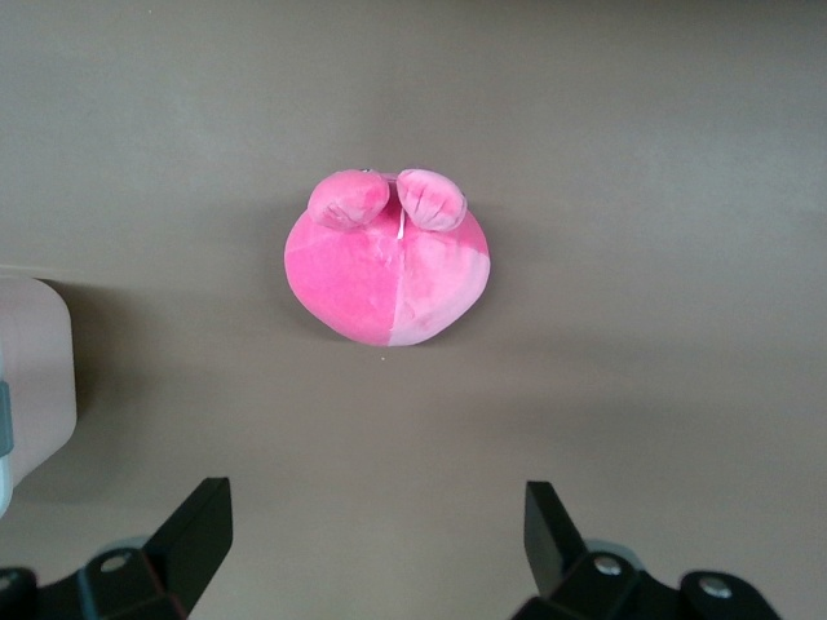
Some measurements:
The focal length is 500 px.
**Question:** in gripper frame, up/down to the toy seen at (385, 252)?
A) 0.079 meters down
B) 0.079 meters up
**Answer:** B)

**Question:** Compute the distance along the gripper's forward axis from the finger tips to the toy seen at (385, 252).
A) 0.235 meters
B) 0.453 meters
**Answer:** A)

